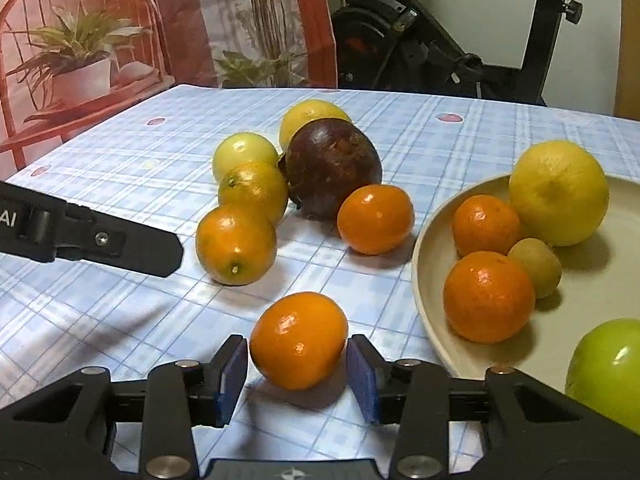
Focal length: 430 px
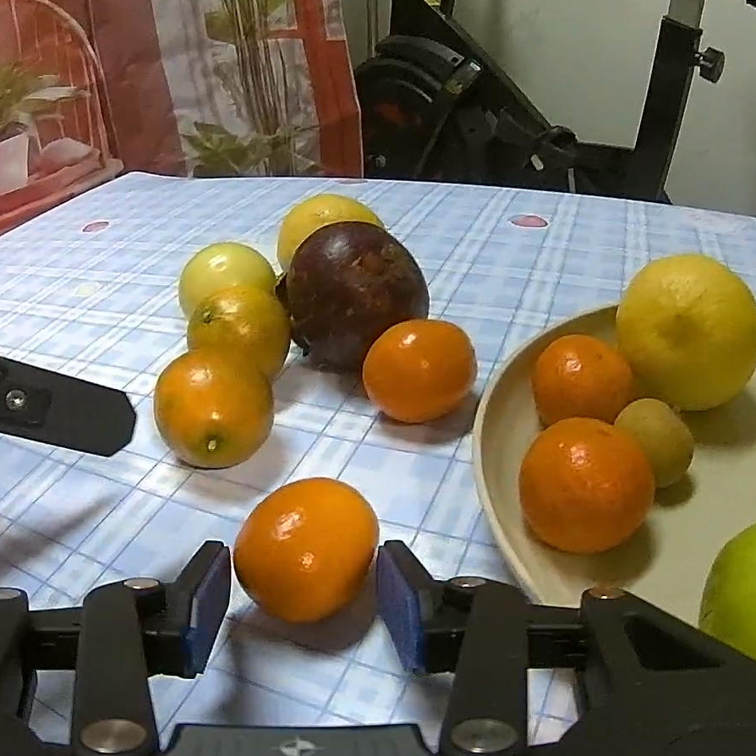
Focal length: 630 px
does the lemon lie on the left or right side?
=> right
